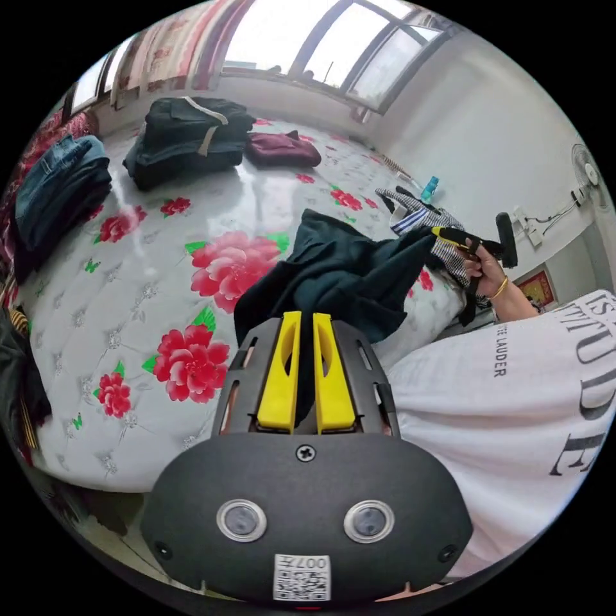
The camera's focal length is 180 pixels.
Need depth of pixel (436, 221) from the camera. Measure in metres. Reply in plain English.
0.700 m or so.

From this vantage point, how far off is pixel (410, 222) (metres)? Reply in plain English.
It's about 0.674 m away.

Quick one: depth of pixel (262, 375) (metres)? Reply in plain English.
0.076 m or so.

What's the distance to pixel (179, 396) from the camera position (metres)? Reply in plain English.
It's about 0.218 m away.

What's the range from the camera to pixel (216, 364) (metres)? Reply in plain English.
Looks like 0.262 m.

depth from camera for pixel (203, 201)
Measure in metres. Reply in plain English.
Depth: 0.371 m.

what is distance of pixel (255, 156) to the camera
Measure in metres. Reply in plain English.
Estimated at 0.488 m.

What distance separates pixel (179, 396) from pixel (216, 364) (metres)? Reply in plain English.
It's about 0.082 m.

